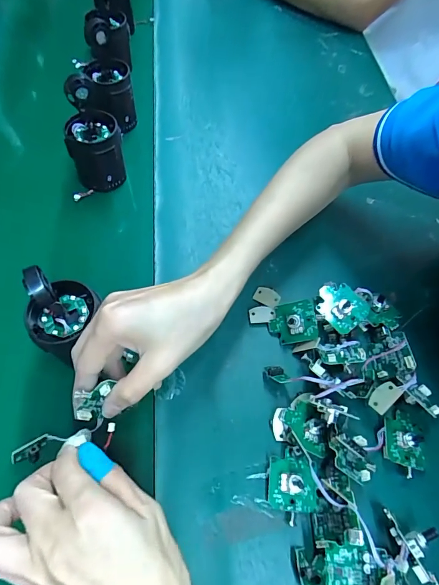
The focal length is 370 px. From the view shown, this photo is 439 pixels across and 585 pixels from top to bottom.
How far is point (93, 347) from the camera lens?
243mm

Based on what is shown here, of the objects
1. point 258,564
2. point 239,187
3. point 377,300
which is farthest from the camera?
point 239,187

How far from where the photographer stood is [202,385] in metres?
0.318

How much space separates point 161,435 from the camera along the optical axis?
0.296 m

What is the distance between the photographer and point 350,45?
59.1 cm

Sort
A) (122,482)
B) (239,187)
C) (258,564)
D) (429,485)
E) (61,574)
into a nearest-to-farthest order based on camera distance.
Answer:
1. (61,574)
2. (122,482)
3. (258,564)
4. (429,485)
5. (239,187)

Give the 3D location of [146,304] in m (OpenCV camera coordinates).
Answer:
(-0.049, 0.008, 0.245)

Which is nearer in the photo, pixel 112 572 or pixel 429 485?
pixel 112 572

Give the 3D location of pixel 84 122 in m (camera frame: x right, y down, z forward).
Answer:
(-0.142, -0.178, 0.387)

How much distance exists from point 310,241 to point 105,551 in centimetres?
32.2

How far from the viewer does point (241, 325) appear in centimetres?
34.4

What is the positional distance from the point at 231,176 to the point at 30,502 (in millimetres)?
369

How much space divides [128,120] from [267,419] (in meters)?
0.392

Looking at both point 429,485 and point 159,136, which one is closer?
point 429,485

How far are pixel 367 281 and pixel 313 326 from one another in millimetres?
101

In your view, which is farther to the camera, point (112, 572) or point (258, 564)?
point (258, 564)

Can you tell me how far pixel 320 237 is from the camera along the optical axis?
40.4cm

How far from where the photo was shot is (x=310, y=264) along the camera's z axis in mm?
386

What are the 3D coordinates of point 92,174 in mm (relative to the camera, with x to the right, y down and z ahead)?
(-140, -130, 406)

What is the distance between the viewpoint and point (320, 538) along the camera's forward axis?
0.262 meters

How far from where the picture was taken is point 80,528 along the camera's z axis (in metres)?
0.187

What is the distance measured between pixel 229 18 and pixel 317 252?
0.492 meters

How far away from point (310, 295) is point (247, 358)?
0.092 metres
